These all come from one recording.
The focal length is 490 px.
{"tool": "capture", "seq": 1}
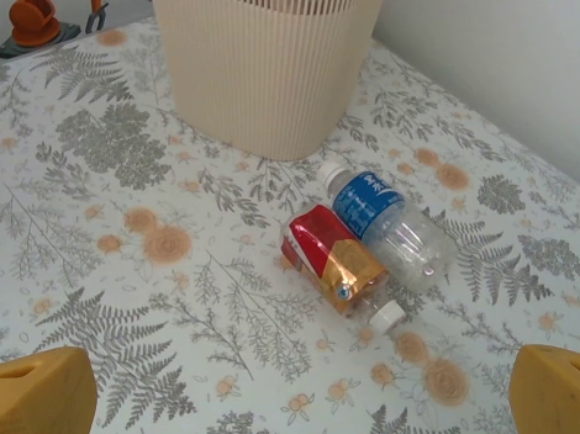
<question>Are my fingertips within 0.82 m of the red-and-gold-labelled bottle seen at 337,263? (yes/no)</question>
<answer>Yes.</answer>
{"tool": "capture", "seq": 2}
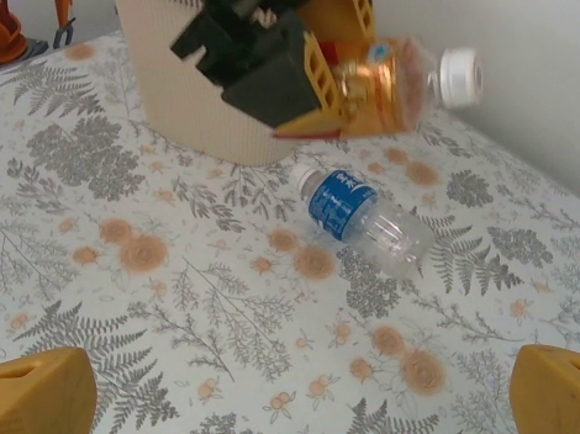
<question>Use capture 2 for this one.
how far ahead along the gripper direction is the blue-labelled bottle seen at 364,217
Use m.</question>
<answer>0.352</answer>
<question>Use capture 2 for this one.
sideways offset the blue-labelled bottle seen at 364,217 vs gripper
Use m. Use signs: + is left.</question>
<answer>-0.063</answer>
